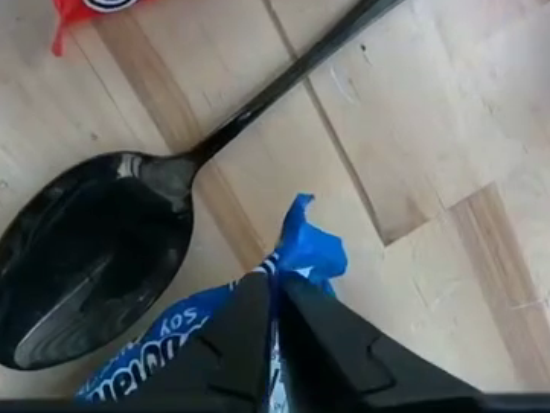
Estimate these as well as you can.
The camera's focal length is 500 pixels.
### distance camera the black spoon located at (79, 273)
About 0.137 m.

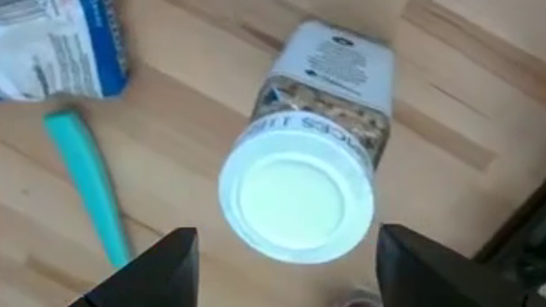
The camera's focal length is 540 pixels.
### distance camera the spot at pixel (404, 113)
About 0.247 m.

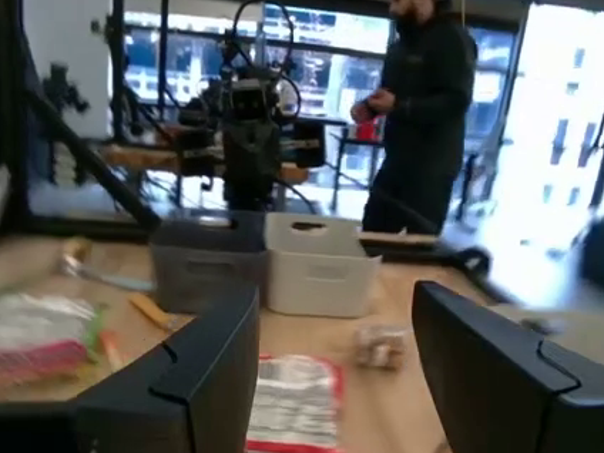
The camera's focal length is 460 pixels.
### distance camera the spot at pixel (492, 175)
About 4.305 m.

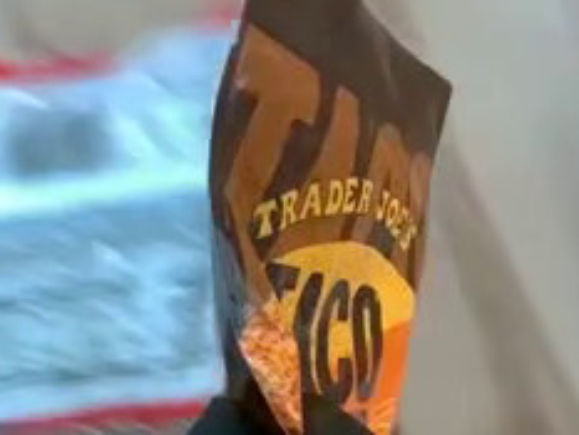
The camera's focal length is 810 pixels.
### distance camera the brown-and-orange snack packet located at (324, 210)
About 0.113 m.

